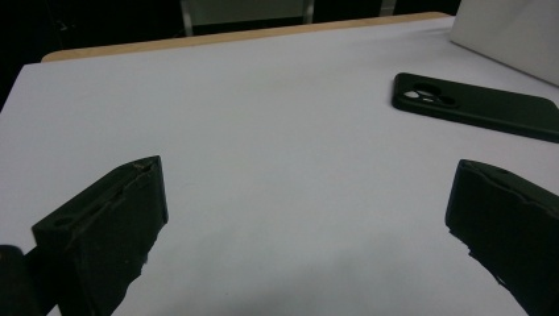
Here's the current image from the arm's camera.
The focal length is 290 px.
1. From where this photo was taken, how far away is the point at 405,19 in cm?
About 59.5 cm.
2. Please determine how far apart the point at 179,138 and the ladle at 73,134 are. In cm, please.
There isn't a ladle in this view.
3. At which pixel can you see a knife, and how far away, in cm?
This photo doesn't show any knife.
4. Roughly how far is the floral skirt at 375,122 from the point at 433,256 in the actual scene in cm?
This photo doesn't show any floral skirt.
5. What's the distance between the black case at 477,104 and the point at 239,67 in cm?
About 26.8 cm.
